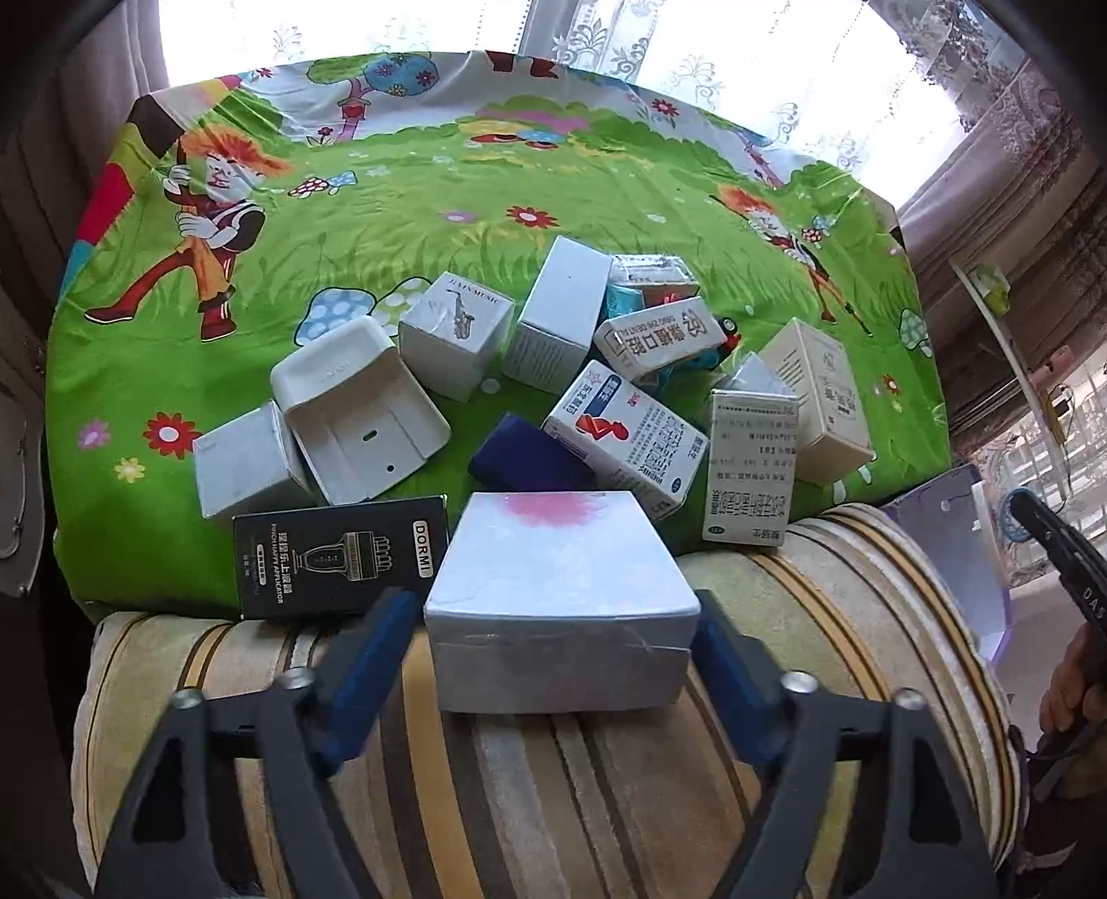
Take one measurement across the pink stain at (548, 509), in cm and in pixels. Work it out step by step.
Actual size ≈ 3.0 cm
Edges: (507, 509), (596, 509)
Apparent size = 596 - 507 = 89 px
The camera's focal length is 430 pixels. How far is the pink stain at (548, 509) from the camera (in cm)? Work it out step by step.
Depth = focal length * actual size / apparent size = 430 * 3.0 / 89 = 14.5 cm
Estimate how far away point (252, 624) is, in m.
0.136
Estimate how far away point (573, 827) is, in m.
0.089
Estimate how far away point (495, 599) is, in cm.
9.6
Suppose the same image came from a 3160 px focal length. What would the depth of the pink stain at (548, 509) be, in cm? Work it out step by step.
Depth = focal length * actual size / apparent size = 3160 * 3.0 / 89 = 106.5 cm
